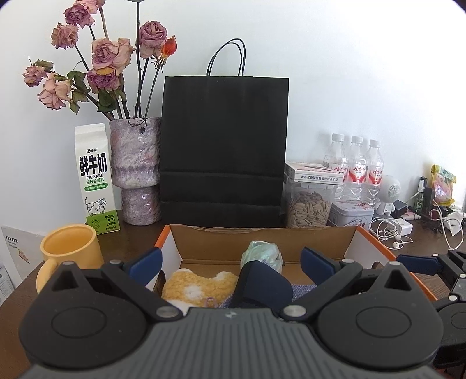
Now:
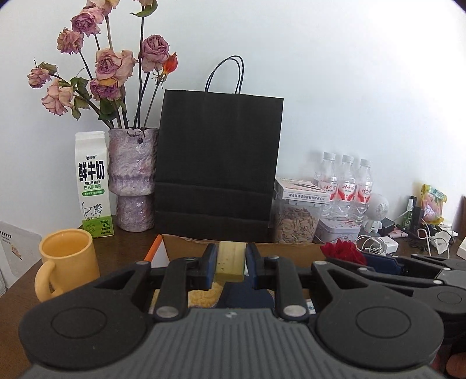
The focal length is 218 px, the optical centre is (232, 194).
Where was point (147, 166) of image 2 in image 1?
[151, 156]
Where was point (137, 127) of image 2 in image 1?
[139, 116]
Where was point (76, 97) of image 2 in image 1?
[73, 90]
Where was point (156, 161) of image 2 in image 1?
[160, 150]
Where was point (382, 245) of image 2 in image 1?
[397, 227]
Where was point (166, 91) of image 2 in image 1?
[166, 78]
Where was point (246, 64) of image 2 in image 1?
[248, 47]
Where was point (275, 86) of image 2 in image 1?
[280, 66]
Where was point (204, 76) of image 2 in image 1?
[205, 60]
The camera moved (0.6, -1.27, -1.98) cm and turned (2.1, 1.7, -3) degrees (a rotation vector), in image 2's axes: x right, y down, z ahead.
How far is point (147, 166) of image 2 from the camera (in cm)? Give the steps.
Match in image 1: (151, 156)
Lens distortion: too large to triangulate
Depth: about 44.6 cm
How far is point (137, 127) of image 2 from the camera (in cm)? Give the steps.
Match in image 1: (139, 116)
Lens distortion: too large to triangulate
Depth: about 41.5 cm
